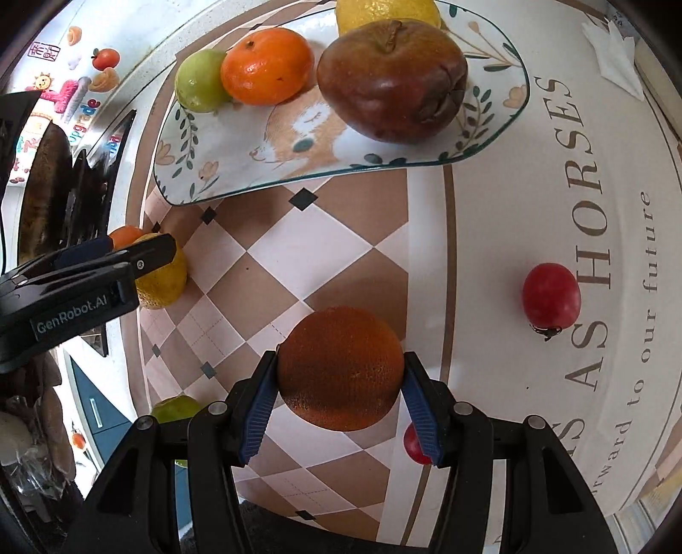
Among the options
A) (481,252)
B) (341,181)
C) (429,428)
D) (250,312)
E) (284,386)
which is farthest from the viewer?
(250,312)

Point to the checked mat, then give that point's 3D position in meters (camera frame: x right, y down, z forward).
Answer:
(341, 239), at (0.001, -0.028, 0.144)

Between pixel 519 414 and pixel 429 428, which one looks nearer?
pixel 429 428

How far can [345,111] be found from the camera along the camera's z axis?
9.2 centimetres

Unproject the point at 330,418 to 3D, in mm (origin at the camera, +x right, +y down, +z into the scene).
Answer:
(-3, 50, 94)

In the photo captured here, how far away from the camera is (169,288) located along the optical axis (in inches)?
6.28

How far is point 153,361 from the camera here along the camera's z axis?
0.711 feet

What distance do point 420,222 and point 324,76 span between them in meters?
0.086

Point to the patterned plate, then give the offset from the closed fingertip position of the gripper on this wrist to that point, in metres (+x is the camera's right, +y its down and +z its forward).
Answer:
(221, 171), offset (-0.086, -0.122, 0.033)

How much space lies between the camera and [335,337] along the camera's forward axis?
0.095 m

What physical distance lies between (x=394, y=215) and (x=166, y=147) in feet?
0.677

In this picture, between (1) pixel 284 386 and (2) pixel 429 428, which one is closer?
(2) pixel 429 428

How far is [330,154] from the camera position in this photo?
131 millimetres

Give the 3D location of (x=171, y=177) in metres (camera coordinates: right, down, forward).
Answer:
(-0.136, -0.091, 0.168)

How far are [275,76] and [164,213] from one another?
0.166m

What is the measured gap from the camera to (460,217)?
12.1 cm

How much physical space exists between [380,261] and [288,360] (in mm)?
70

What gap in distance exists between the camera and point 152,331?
0.214 metres

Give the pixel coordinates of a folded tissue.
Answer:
[614,56]

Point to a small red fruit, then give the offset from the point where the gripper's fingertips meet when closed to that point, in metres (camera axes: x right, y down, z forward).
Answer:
[550,295], offset (0.091, -0.034, -0.042)

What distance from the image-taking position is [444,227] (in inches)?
4.89
